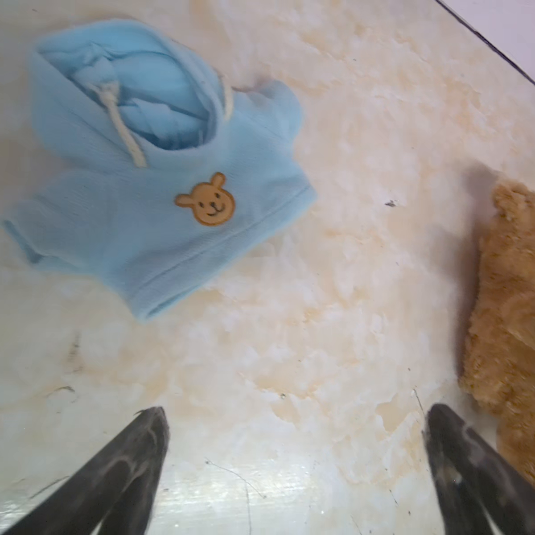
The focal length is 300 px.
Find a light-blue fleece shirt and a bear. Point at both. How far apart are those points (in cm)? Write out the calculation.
Light-blue fleece shirt: pixel (153, 225), depth ≈ 19.8 cm
Bear: pixel (531, 340), depth ≈ 24.9 cm
Gap across the image ≈ 30.3 cm
Depth gap = 24.9 - 19.8 = 5.1 cm
Distance = √(gap across the image² + depth gap²) = √(30.3² + 5.1²) = 30.7 cm
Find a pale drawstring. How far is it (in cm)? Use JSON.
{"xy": [109, 90], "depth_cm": 19.0}
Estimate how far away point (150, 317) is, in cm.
19.7
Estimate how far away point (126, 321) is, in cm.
19.6
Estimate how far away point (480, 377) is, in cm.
30.1
